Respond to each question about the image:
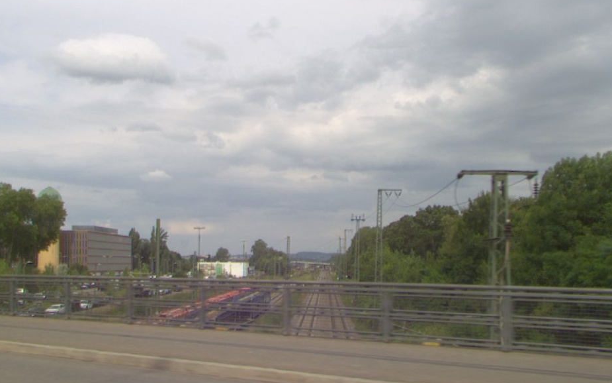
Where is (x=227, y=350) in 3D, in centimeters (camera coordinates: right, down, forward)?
(-132, 255, 1068)

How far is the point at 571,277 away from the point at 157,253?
43761 mm

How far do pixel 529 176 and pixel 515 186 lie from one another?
2926 millimetres

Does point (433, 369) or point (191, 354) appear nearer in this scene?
point (433, 369)

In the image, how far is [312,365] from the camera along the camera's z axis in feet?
30.5

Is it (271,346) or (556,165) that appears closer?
(271,346)

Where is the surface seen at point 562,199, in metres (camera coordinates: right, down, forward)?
(21.49, 0.79, 57.26)

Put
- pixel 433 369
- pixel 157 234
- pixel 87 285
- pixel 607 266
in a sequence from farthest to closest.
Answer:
pixel 157 234
pixel 607 266
pixel 87 285
pixel 433 369

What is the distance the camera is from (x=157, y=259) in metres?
72.9

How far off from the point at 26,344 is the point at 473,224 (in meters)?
71.3

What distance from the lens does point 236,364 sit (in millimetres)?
9261

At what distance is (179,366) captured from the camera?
930 centimetres

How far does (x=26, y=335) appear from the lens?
1207 centimetres

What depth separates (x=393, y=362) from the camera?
977cm

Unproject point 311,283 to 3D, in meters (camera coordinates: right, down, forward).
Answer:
(0.09, 1.70, 12.32)

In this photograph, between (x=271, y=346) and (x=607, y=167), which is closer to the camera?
(x=271, y=346)

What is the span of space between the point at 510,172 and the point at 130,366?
16556mm

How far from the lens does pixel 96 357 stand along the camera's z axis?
10.0 m

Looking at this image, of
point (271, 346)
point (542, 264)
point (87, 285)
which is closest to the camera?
point (271, 346)

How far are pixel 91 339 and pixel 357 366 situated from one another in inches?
211

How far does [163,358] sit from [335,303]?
12.2 feet

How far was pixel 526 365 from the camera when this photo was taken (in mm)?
9685

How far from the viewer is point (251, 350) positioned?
10636mm
